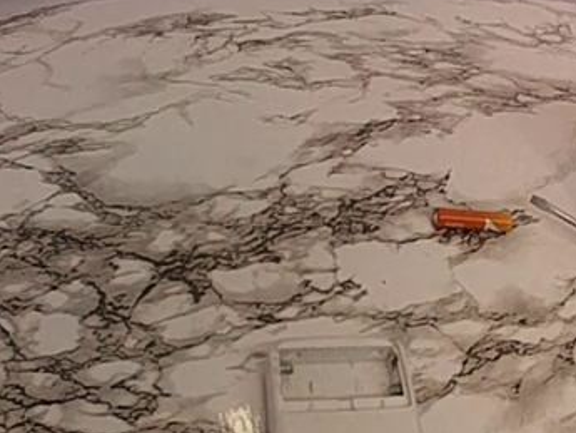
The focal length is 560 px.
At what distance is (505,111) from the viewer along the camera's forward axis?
37.9 cm

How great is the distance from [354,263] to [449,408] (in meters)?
0.08

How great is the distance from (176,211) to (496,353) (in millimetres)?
165

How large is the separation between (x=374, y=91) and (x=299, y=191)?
12.0 centimetres

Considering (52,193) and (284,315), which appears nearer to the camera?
(284,315)

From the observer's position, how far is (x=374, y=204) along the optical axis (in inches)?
11.48

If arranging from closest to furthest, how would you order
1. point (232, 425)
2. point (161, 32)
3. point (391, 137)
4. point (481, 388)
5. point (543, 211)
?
point (232, 425) < point (481, 388) < point (543, 211) < point (391, 137) < point (161, 32)

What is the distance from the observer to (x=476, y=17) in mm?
498

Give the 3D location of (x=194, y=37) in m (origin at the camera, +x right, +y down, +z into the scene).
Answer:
(-0.068, -0.134, 0.405)

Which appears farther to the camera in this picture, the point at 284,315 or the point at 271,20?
the point at 271,20

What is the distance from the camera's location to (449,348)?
0.23m

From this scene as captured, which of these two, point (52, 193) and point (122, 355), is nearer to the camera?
point (122, 355)

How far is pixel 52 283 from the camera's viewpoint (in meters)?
0.24

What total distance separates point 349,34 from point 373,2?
78 millimetres

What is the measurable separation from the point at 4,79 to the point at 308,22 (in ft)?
0.77

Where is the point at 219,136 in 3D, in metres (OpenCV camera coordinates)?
(-0.039, -0.046, 0.321)

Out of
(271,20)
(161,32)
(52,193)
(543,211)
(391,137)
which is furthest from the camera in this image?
(271,20)

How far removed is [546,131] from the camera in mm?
369

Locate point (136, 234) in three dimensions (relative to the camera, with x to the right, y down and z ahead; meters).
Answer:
(-0.072, 0.008, 0.261)

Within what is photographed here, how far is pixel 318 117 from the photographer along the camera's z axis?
0.34 meters

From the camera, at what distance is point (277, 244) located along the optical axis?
265 mm

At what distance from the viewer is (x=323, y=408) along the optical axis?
20.5 cm

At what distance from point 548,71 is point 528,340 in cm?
29.3
